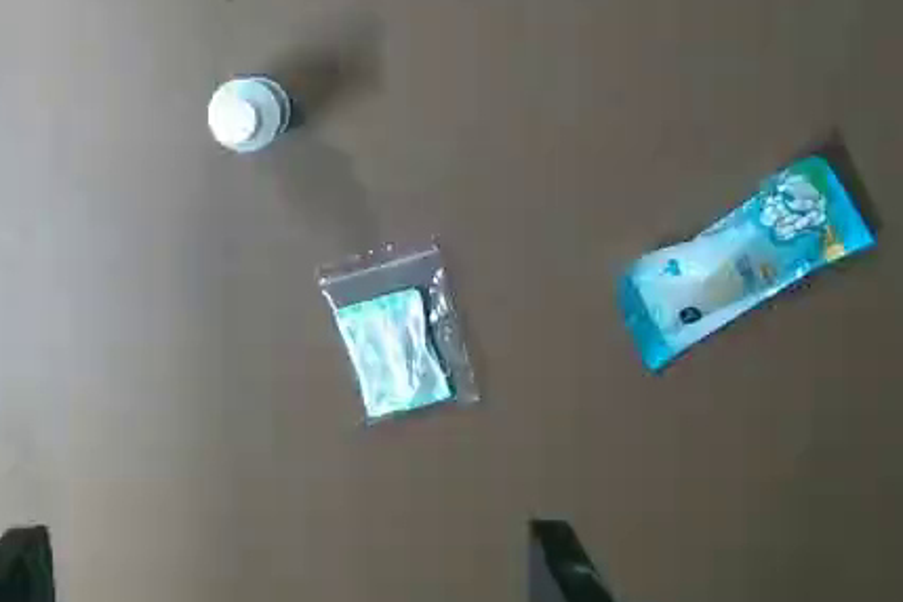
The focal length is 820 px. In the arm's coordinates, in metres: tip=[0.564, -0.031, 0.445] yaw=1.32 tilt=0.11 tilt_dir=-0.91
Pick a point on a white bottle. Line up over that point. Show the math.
White bottle: at (247, 110)
Where the gripper would land: (372, 199)
Error right in the image ~ -0.071 m
Error up in the image ~ 0.067 m
Image right, in the arm's axes = (cos(yaw), sin(yaw)) = (cos(1.32), sin(1.32)) = (0.248, 0.969)
Image up, in the arm's axes = (-sin(yaw), cos(yaw)) = (-0.969, 0.248)
Move = error right * image right + error up * image up = -0.071 * (0.248, 0.969) + 0.067 * (-0.969, 0.248) = (-0.083, -0.052) m
New position = tip + move = (0.564, -0.031) + (-0.083, -0.052) = (0.481, -0.083) m
Length of the move = sqrt((-0.083)**2 + (-0.052)**2) = 0.098 m
Lined up before the move (within 0.02 m)? 0.098 >= 0.02, so no
